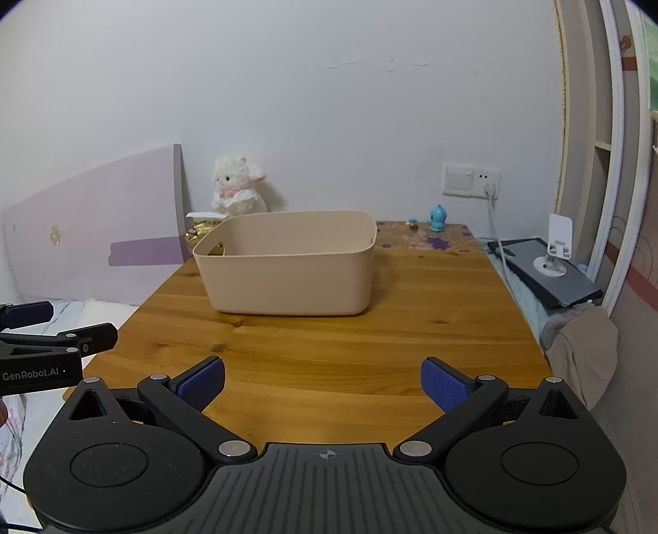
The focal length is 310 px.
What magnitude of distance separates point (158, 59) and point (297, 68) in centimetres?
46.7

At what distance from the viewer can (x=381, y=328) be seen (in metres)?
0.452

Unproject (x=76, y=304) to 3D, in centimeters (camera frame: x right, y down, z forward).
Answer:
(-111.3, 7.4, 101.4)

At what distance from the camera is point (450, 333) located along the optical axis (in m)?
0.428

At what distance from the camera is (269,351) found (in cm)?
42.0

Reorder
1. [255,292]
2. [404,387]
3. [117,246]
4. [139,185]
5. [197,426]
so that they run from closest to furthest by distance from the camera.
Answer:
[197,426] < [404,387] < [255,292] < [139,185] < [117,246]

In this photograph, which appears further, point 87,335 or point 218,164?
point 218,164

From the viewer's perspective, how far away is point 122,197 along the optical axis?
82.7 cm

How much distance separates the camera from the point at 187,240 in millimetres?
707

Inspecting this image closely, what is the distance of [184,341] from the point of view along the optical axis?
44.4 centimetres

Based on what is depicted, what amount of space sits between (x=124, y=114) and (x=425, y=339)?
110.6 cm

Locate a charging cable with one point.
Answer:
[496, 234]

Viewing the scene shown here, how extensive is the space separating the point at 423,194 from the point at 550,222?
0.360 metres

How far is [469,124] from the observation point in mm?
674

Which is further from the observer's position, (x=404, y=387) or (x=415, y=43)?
(x=415, y=43)

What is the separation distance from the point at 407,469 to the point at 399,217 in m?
0.848

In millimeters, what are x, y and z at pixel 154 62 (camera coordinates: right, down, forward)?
(-546, -704, 646)

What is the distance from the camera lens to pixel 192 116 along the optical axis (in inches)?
29.30
